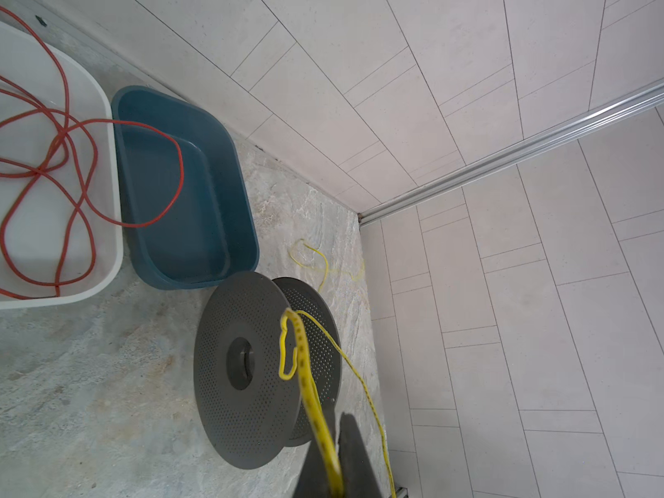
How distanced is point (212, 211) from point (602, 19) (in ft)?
2.234

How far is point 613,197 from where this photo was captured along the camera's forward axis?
600mm

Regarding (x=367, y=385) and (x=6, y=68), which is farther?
(x=367, y=385)

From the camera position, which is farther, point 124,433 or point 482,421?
point 482,421

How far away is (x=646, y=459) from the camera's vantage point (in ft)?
1.601

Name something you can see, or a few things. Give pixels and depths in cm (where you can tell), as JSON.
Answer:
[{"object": "yellow wire", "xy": [309, 389]}, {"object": "dark grey spool", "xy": [243, 370], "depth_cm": 32.2}]

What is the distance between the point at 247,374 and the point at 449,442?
612 mm

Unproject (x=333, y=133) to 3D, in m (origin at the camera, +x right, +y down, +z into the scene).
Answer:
(0.001, -0.234, 0.621)

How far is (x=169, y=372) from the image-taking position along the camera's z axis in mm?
342

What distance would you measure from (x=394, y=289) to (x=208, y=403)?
2.029 feet

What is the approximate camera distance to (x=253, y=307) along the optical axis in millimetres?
307

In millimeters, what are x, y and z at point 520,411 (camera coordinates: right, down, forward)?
(422, 342, 606)

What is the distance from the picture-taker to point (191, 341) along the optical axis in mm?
374

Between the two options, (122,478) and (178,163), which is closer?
(122,478)

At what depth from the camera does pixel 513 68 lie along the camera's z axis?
524 millimetres

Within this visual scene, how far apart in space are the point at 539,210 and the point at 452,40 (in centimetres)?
42.9

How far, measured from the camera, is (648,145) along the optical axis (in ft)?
1.921

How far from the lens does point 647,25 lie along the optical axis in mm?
476
